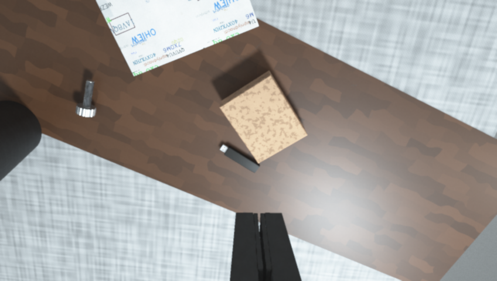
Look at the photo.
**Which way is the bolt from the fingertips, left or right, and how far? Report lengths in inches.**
About 6.6 inches left, I think.

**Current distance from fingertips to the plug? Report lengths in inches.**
It's 9.2 inches.

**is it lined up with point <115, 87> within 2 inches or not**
no

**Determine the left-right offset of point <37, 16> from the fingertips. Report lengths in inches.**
Should be 8.2 inches left.

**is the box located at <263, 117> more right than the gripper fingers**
yes

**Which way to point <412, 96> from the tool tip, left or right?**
I'd say right.

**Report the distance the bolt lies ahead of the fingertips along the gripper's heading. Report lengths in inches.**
Still 8.9 inches.

